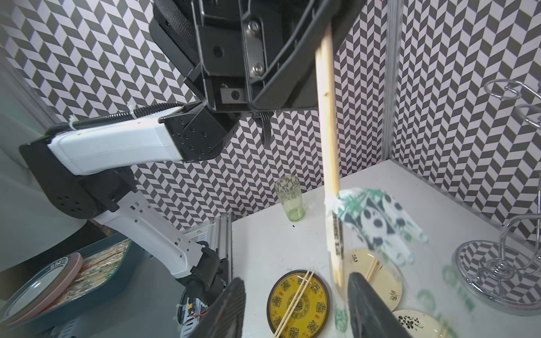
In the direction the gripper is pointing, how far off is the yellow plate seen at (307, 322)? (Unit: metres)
0.177 m

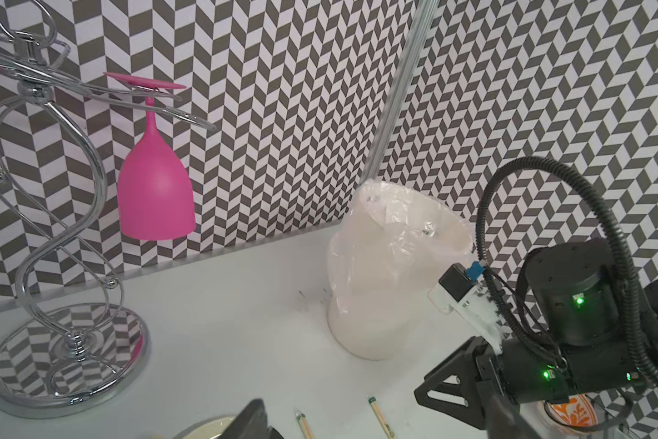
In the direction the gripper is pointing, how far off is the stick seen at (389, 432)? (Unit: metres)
0.218 m

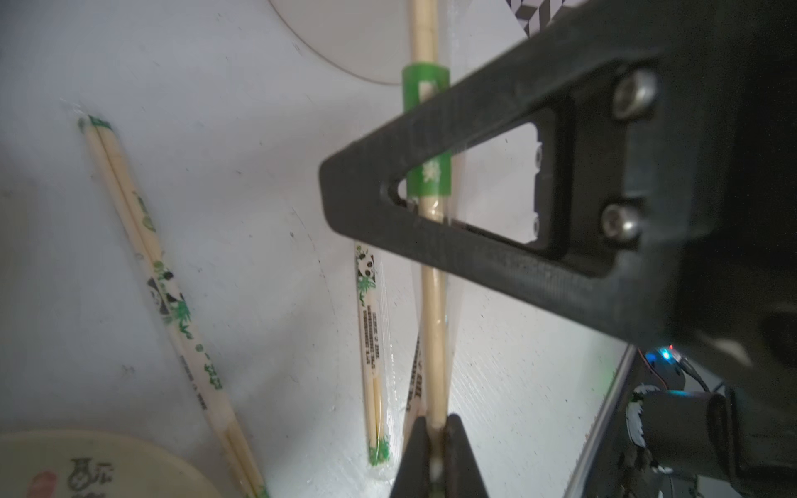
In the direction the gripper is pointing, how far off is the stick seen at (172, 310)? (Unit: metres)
0.053 m

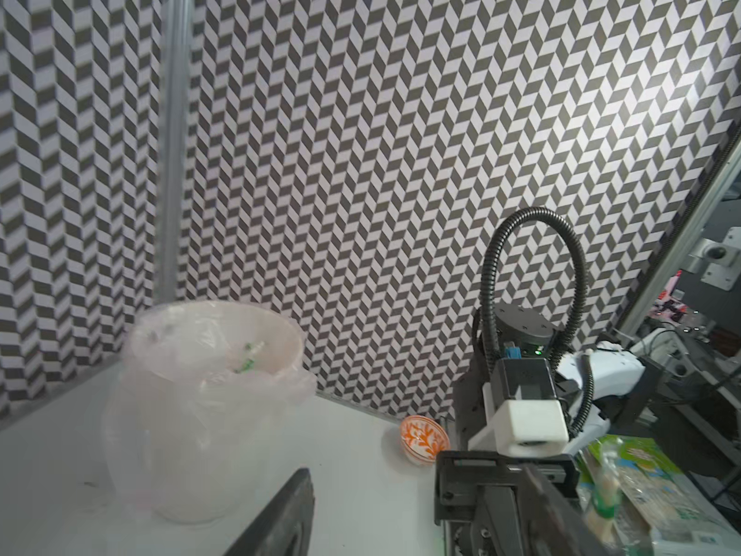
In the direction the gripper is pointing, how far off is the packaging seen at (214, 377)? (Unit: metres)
0.191 m

